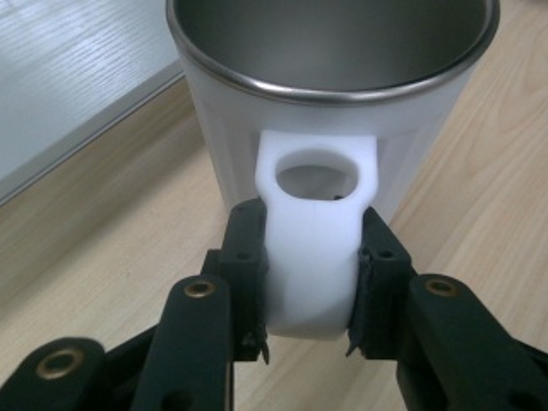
### Is a handle in the frame?
Yes

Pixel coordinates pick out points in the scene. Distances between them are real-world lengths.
### Please give distance of pixel [507, 288] from pixel [297, 117]. Tell me briefly.
~14 cm

### Tell me how far into the scene pixel [62, 84] sits, measured from the camera. Answer in a sentence.
It's 20 cm away.

